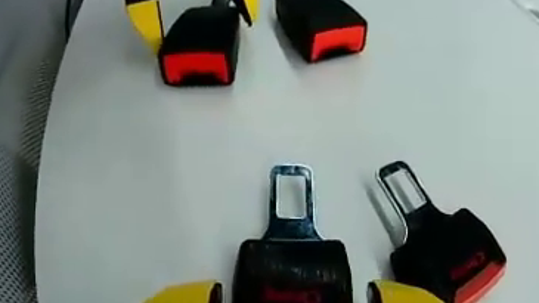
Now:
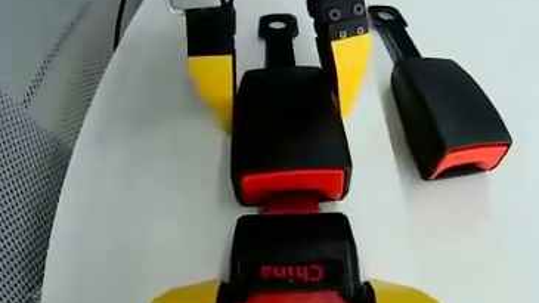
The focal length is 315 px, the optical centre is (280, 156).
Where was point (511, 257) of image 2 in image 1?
[395, 106]
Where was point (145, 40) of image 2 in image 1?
[89, 29]
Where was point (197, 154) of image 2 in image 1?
[143, 81]
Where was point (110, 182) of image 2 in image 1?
[81, 114]
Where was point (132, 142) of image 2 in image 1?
[94, 86]
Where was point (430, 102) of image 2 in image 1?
[300, 12]
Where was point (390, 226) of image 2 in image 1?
[287, 95]
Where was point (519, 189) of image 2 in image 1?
[393, 65]
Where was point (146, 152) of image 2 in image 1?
[106, 89]
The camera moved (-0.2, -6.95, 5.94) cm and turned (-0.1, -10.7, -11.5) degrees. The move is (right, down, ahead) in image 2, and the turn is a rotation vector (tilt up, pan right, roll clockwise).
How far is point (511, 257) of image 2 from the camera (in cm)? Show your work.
In image 1: (395, 106)
Lens distortion: too large to triangulate
Estimated depth ≈ 12.9 cm
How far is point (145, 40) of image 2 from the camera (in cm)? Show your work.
In image 1: (89, 29)
Lens distortion: too large to triangulate
Estimated depth ≈ 22.5 cm
